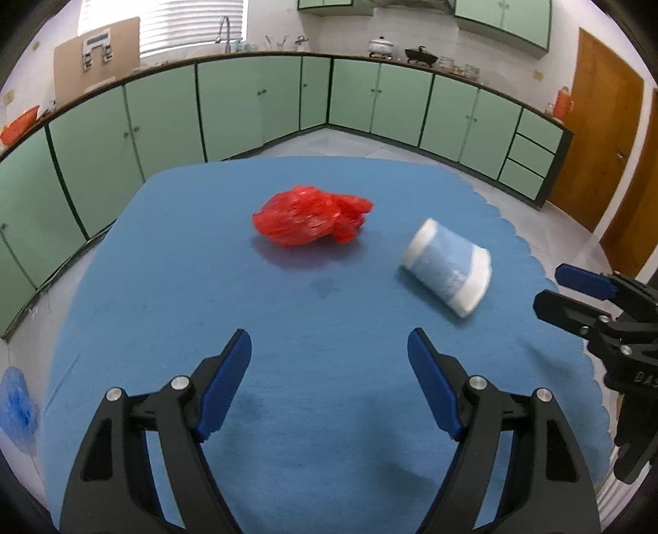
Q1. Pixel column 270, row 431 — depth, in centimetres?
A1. About 12.8 centimetres.

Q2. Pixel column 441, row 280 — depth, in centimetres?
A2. About 19.3 centimetres.

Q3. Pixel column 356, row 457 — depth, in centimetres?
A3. About 12.0 centimetres.

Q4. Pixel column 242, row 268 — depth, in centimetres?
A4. About 21.9 centimetres.

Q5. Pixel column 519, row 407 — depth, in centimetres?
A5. About 6.1 centimetres.

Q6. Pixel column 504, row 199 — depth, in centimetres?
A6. About 157.6 centimetres.

